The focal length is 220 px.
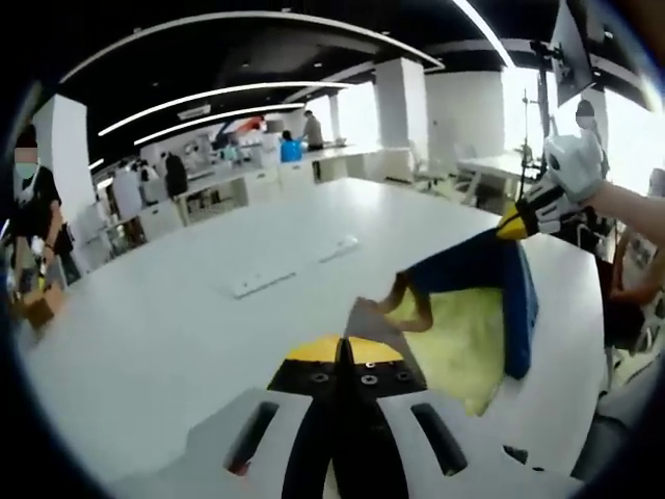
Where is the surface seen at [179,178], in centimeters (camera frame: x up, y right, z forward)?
(61.1, -149.6, 155.7)

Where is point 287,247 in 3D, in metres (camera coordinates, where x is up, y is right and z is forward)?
(-0.007, -0.129, 0.511)

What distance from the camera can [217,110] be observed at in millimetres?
4590

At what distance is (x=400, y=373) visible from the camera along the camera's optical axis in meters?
0.073

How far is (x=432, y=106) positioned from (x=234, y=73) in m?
4.387

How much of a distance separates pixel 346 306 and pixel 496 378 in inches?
9.43

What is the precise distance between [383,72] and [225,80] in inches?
131.26

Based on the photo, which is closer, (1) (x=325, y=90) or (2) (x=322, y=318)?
(2) (x=322, y=318)

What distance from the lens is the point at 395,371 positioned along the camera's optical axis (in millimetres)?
76

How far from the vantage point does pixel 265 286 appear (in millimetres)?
387

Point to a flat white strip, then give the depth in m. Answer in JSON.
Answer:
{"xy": [262, 282], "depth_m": 0.394}

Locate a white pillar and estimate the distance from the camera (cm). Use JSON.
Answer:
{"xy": [400, 104], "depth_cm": 353.3}

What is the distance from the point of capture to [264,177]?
206.5cm

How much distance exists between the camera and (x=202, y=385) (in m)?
0.199

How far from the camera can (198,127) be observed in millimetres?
4442

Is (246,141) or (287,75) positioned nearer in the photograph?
(287,75)

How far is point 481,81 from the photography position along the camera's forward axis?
291.9cm

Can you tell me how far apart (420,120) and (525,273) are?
15.073 ft

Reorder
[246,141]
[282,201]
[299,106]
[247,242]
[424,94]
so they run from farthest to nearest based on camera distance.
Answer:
[299,106] > [246,141] > [424,94] > [282,201] > [247,242]
